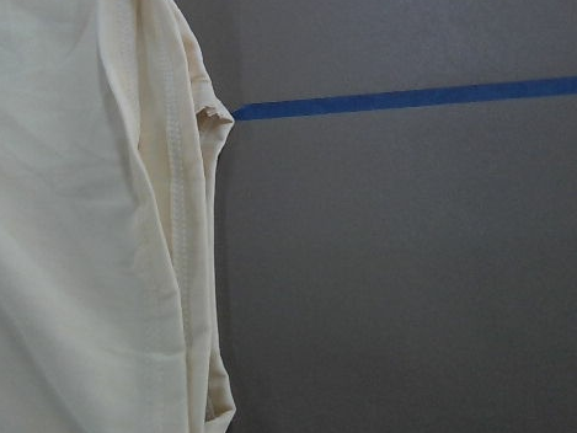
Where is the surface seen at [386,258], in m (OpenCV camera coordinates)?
(0.048, 0.021, 0.282)

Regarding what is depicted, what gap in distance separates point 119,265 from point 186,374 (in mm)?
65

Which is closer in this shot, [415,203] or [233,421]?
[233,421]

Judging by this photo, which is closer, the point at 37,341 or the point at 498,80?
the point at 37,341

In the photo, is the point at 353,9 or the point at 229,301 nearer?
the point at 229,301

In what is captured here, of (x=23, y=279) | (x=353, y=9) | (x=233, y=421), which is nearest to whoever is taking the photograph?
(x=233, y=421)

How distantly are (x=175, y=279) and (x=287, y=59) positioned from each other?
0.452ft

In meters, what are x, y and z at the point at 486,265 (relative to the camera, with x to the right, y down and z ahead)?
(0.094, 0.023, 0.277)

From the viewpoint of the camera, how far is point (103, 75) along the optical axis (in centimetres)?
31.3

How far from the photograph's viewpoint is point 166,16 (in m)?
0.32

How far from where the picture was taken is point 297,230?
0.29 metres

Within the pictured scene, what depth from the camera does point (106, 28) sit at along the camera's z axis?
0.33 metres

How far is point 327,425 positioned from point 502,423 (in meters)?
0.07

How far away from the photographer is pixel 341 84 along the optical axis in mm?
312

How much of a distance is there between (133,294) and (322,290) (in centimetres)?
9.4

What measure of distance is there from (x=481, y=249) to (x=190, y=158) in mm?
154

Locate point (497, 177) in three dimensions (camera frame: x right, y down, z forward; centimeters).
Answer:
(10.4, -1.9, 29.0)

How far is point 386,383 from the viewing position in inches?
10.39

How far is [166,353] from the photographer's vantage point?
271mm

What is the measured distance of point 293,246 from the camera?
11.28 inches

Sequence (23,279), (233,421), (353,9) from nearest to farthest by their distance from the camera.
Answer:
(233,421)
(23,279)
(353,9)

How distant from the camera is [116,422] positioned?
0.866 feet

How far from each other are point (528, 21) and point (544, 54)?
22mm
